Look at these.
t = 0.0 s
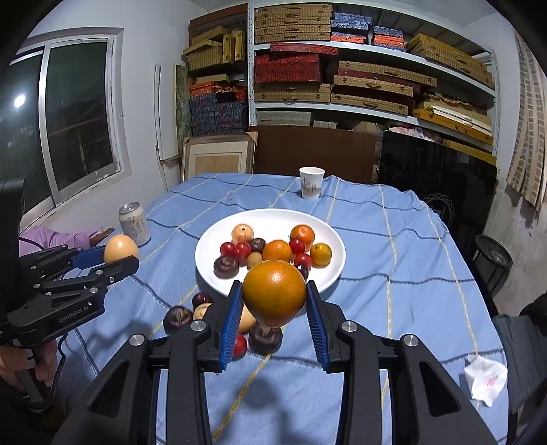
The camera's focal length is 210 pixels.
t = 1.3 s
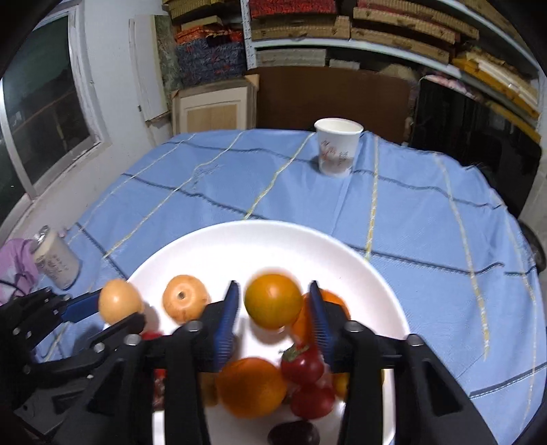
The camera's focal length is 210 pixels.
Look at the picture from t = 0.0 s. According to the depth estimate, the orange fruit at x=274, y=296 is 10.4 cm from the camera.
